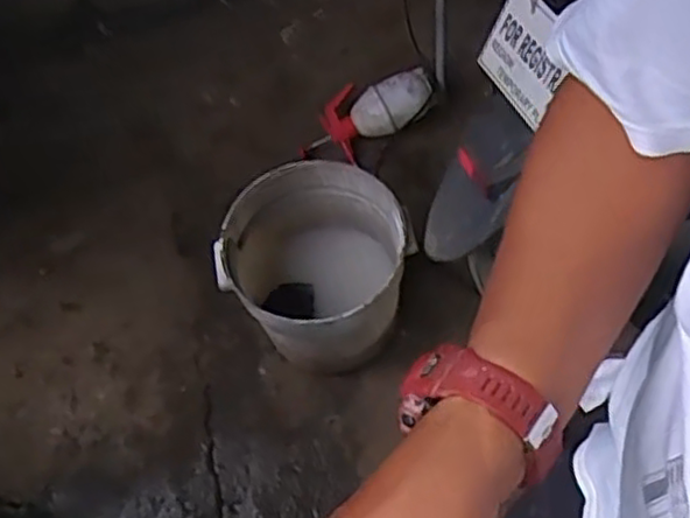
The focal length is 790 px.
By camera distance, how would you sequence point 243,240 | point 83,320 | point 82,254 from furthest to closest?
point 82,254
point 83,320
point 243,240

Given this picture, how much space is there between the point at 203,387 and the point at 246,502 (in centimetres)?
23.4

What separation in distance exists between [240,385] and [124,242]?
0.515 meters

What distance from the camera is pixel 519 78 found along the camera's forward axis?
3.389 ft

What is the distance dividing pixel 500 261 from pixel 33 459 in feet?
4.442

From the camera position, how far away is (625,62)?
0.356 metres

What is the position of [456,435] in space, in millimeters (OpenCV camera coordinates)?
(48, 76, 335)

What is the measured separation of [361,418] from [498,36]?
27.84 inches

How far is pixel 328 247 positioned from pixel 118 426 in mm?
522

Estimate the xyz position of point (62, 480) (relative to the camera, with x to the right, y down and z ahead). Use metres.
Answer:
(-0.526, 0.411, 1.484)

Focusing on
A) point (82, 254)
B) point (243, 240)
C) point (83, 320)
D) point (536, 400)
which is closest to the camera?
point (536, 400)

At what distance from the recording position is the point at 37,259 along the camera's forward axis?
179.2cm

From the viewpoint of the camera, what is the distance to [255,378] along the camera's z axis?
1.508m

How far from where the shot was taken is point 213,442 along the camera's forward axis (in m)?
1.474

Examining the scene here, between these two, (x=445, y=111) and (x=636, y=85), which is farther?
(x=445, y=111)

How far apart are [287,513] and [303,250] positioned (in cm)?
47.1

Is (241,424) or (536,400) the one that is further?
(241,424)

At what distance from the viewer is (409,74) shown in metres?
1.676

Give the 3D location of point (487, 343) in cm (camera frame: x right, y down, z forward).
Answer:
(6.6, 3.9, 36.1)

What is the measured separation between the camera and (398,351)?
143.2cm

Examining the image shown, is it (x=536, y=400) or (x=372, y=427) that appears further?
(x=372, y=427)

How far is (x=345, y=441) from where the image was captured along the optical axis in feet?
4.625

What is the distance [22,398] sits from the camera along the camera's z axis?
61.53 inches
